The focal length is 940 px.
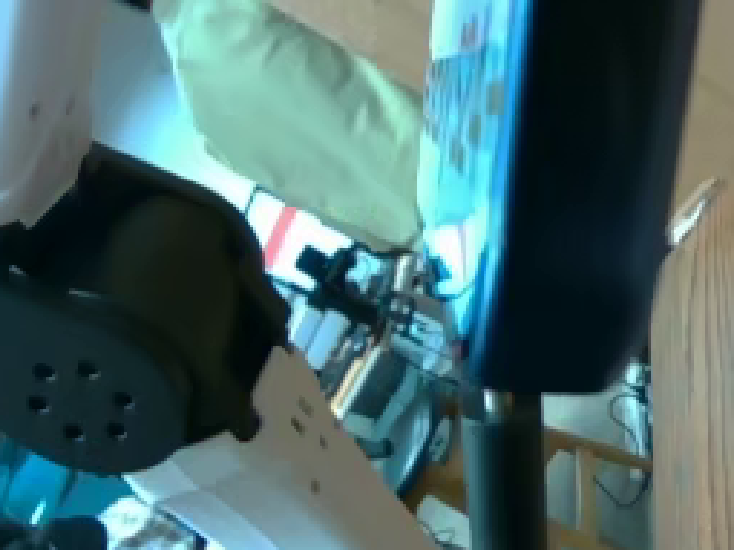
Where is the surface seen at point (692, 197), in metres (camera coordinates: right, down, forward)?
(0.295, -0.072, 0.818)

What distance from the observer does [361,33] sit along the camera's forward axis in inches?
32.68

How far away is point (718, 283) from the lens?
0.721 metres

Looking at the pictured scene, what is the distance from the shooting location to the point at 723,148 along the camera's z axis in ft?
2.593

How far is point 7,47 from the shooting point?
0.295m

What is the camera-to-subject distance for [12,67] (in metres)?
0.298

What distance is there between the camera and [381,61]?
2.749 ft

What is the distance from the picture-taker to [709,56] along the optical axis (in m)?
0.761

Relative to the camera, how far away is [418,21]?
2.659 ft

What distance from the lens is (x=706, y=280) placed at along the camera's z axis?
748 millimetres

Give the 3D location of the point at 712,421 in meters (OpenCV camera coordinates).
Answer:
(0.244, 0.103, 0.625)
